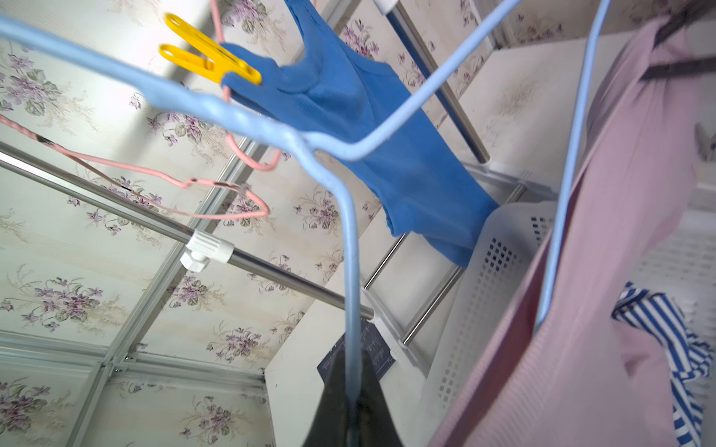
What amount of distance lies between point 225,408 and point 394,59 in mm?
979

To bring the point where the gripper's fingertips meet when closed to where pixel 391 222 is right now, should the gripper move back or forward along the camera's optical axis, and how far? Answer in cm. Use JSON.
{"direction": "forward", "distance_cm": 15.6}

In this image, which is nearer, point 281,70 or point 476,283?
point 281,70

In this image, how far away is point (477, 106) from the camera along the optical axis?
648mm

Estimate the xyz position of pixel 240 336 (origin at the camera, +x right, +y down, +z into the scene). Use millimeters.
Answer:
(-331, 317, 734)

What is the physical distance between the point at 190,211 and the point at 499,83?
2.615 feet

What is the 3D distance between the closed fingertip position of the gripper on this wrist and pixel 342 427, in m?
0.035

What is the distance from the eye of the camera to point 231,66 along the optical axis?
16.1 centimetres

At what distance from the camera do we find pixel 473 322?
356mm

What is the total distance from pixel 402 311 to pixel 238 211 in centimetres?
44.3

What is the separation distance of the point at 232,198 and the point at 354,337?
1.992 feet

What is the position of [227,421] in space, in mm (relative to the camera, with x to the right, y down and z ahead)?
(-332, 496, 661)

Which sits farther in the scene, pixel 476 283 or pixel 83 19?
pixel 83 19

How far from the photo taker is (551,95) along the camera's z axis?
0.513 m

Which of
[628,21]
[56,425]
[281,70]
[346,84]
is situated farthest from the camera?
[628,21]

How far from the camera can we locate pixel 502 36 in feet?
2.320

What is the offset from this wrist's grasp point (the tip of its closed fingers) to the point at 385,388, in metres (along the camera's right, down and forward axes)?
(0.061, 0.254, 0.390)

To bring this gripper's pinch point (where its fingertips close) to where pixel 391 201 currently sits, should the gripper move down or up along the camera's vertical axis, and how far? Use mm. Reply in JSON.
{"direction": "up", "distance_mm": 67}

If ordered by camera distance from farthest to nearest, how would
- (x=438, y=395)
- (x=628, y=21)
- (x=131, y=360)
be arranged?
1. (x=131, y=360)
2. (x=628, y=21)
3. (x=438, y=395)

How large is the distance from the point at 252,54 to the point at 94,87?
47.6 centimetres

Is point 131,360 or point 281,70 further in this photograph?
point 131,360

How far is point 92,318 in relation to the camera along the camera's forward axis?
1.808 feet

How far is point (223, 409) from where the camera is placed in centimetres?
68.1

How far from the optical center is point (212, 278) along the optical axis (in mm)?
642

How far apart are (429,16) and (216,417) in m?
1.109

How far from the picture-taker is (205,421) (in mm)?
627

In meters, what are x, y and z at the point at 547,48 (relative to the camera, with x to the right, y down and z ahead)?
(0.442, -0.366, 0.570)
